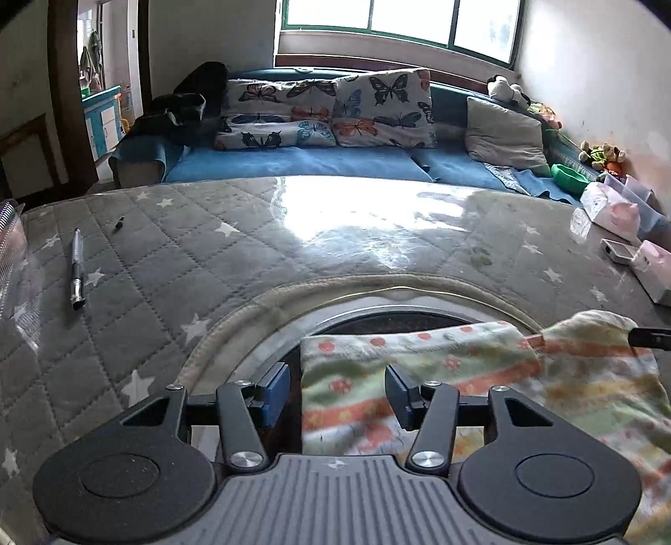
* **the quilted tabletop at pixel column 167, row 251 distance from lens:** 25cm.
* **camera-to-striped garment at pixel column 482, row 377 distance:** 18cm.
* **range to the spot at pixel column 198, row 215:** 30cm.
* **the spot at pixel column 260, row 337 z-depth:** 20cm.
